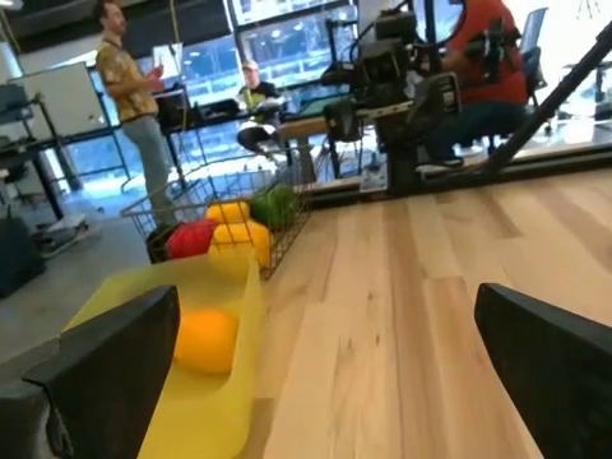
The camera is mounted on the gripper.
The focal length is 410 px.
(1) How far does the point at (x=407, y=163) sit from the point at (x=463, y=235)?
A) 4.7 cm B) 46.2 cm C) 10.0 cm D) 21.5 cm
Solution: D
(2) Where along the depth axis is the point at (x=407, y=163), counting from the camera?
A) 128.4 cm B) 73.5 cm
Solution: B
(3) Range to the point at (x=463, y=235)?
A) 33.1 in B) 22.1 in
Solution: B
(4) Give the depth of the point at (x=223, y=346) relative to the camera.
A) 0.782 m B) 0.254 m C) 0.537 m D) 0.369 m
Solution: D
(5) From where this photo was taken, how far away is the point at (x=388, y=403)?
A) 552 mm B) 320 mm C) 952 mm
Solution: B
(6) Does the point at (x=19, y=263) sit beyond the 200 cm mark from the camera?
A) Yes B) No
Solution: A
